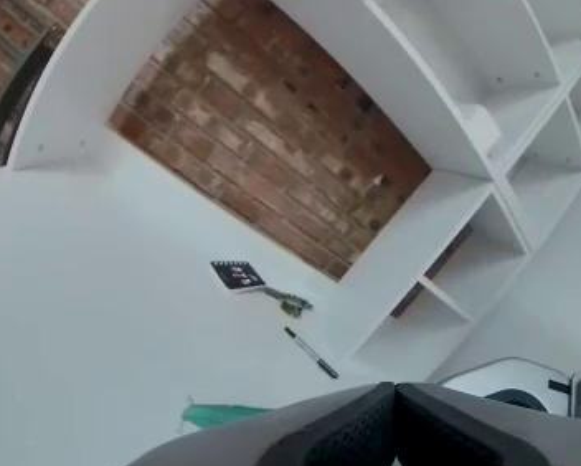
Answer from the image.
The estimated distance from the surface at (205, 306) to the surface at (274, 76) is twenty-one inches.
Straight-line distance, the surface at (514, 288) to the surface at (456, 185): nineteen inches.
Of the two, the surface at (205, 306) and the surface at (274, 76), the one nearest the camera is the surface at (205, 306).
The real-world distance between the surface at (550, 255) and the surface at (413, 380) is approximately twenty-five inches.
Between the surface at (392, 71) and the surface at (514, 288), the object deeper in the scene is the surface at (514, 288).
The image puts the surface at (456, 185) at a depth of nineteen inches.
